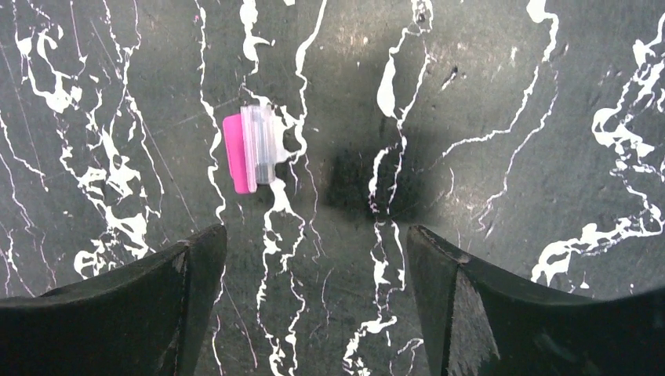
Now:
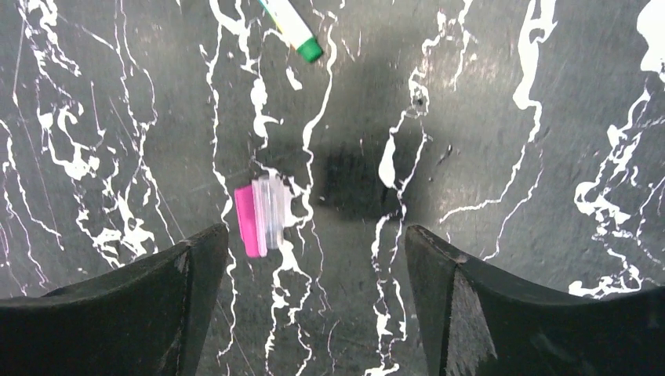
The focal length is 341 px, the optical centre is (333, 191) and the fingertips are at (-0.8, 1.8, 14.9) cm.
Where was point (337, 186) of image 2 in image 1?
[333, 115]
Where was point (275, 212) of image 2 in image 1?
[266, 146]
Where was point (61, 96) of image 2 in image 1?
[39, 18]
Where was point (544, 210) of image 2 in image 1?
[558, 141]
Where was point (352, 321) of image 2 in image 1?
[347, 269]
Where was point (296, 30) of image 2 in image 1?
out of view
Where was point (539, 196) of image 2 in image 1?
[553, 125]
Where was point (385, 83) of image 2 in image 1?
out of view
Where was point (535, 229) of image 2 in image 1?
[547, 163]
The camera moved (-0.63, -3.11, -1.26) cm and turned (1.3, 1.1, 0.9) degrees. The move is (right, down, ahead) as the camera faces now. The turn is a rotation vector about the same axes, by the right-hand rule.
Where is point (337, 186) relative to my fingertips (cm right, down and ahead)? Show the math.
Same point in image 1: (333, 115)
Lens distortion: small
With the camera's turn undone = (333, 115) rotated by (-1.3, -1.1, -0.9) degrees = (325, 123)
Parallax in y = 123 - 186 = -63 px
Pixels from centre = 123 - 191 = -68 px
Depth = (focal length × move down - pixels from centre × move ahead) / parallax = (341 × (-3.11) - (-68) × (-1.26)) / (-63) = (-1060.51 - 85.68) / (-63) = -1146.19 / (-63) = 18.2 cm
Right of the camera = (x - centre x) × depth / focal length = (337 - 333) × 18.2 / 341 = 0.2 cm
Down from the camera = (y - centre y) × depth / focal length = (186 - 191) × 18.2 / 341 = -0.3 cm
Offset = (right, down, depth) - fingertips = (0.2, -0.3, 18.2) - (-0.8, 1.8, 14.9) = (1.0, -2.1, 3.3) cm
Between the fingers? no
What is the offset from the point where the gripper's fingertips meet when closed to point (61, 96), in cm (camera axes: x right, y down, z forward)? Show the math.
Same point in image 1: (39, 18)
Lens distortion: small
With the camera's turn undone = (39, 18) rotated by (-1.3, -1.1, -0.9) degrees = (28, 29)
Parallax in y = 29 - 96 = -67 px
Pixels from centre = 29 - 191 = -162 px
Depth = (focal length × move down - pixels from centre × move ahead) / parallax = (341 × (-3.11) - (-162) × (-1.26)) / (-67) = (-1060.51 - 204.12) / (-67) = -1264.63 / (-67) = 18.9 cm
Right of the camera ≈ -15.3 cm
Down from the camera ≈ -5.3 cm
Offset = (right, down, depth) - fingertips = (-15.3, -5.3, 18.9) - (-0.8, 1.8, 14.9) = (-14.5, -7.1, 4.0) cm
Between the fingers? no
